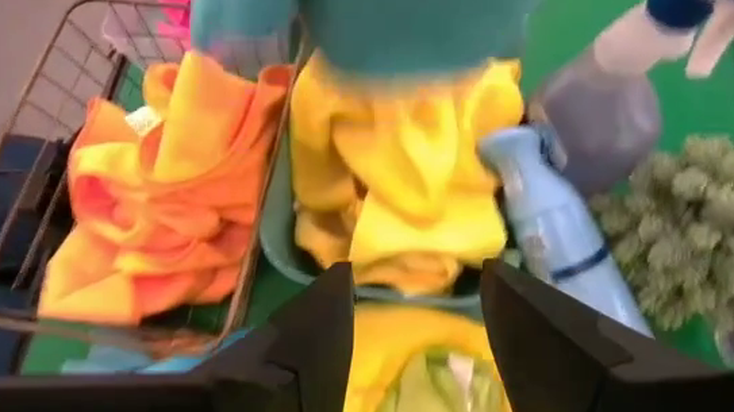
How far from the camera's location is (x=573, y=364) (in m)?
0.064

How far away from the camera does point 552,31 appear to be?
524mm

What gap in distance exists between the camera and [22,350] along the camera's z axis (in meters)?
0.404

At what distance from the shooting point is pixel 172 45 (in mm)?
456

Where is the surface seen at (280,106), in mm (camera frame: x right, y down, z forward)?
(-69, -80, 354)

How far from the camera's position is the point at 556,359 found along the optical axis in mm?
69

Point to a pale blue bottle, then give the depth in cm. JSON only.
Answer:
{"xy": [550, 227], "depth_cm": 32.6}

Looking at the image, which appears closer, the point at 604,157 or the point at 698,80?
the point at 604,157

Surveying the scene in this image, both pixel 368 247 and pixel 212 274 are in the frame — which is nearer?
pixel 368 247

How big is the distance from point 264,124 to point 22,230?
0.853 feet

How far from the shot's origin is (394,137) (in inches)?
12.58

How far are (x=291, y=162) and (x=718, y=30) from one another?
0.912ft

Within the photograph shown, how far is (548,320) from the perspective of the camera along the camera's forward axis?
0.071 m

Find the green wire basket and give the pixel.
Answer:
(70, 66)

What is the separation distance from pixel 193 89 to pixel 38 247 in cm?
24.6

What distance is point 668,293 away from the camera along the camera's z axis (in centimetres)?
31.9

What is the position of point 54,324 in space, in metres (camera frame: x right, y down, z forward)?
(-0.223, 0.085, 0.311)

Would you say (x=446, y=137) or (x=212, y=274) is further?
(x=212, y=274)
